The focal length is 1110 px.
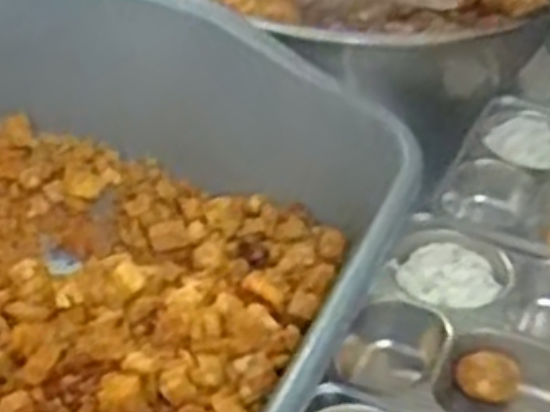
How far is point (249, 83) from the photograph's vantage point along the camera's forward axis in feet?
2.932

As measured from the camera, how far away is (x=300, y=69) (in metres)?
0.864

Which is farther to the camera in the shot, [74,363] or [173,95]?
[173,95]

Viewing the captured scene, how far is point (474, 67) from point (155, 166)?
32.8 cm

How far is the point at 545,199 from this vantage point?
0.991m

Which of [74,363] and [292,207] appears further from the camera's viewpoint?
[292,207]

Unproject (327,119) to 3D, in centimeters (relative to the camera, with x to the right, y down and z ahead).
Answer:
(4.2, -6.8, 87.4)

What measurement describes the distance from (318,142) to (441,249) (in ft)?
0.452

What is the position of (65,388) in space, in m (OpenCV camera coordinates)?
(-0.133, 0.117, 0.724)

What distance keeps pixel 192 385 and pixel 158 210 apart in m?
0.244

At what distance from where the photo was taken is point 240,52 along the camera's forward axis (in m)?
0.884

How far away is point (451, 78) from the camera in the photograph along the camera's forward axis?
3.435 ft

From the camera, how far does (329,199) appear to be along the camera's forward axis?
2.986 feet

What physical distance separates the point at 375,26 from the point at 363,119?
0.331 m

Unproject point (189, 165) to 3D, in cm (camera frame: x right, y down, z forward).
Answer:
(-7.3, -3.5, 96.0)

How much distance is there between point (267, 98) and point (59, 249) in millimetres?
203

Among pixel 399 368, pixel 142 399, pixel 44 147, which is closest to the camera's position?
pixel 142 399

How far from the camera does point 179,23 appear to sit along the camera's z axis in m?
0.891

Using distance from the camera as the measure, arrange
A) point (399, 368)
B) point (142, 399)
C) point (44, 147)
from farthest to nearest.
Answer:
point (44, 147)
point (399, 368)
point (142, 399)

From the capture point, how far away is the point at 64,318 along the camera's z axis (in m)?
0.795

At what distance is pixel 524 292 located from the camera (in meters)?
0.909

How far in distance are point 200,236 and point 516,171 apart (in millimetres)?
307
